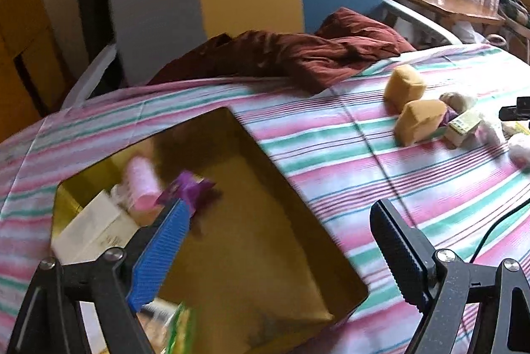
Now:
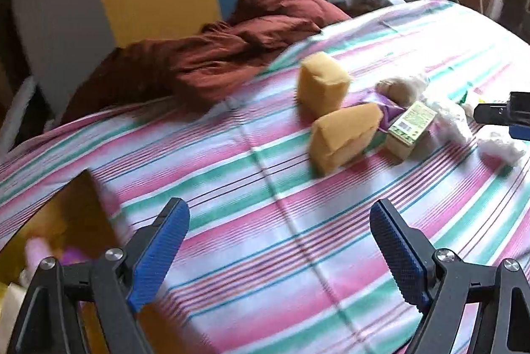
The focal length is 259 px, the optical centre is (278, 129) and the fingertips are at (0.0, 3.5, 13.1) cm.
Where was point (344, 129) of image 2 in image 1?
[425, 110]
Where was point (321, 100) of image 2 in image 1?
[405, 96]
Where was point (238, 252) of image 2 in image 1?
[346, 183]
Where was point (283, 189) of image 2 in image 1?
[377, 149]
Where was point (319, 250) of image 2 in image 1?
[403, 189]
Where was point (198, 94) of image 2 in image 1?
[314, 78]
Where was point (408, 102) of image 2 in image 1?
[462, 110]
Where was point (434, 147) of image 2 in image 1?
[478, 145]
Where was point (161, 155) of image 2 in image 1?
[280, 115]
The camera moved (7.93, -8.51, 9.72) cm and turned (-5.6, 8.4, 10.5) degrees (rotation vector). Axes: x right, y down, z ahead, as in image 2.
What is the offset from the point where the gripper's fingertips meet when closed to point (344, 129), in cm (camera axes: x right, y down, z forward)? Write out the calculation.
In image 1: (425, 110)
Lens distortion: too large to triangulate
Estimated depth ≈ 22.4 cm
Right of the camera = (x - centre x) × depth / focal length = (344 - 278) × 22.4 / 259 = 5.7 cm
Down from the camera = (y - centre y) × depth / focal length = (129 - 129) × 22.4 / 259 = 0.0 cm
Offset = (right, down, depth) - fingertips = (5.7, 0.0, 22.4) - (0.0, 3.5, 13.1) = (5.7, -3.5, 9.3) cm
Between the fingers? no
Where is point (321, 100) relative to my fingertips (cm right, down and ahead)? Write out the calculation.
In image 1: (405, 96)
Lens distortion: too large to triangulate
Estimated depth ≈ 28.0 cm
Right of the camera ≈ 4.8 cm
Down from the camera ≈ -3.2 cm
Offset = (right, down, depth) - fingertips = (4.8, -3.2, 28.0) - (0.0, 3.5, 13.1) = (4.8, -6.7, 14.9) cm
Between the fingers? no
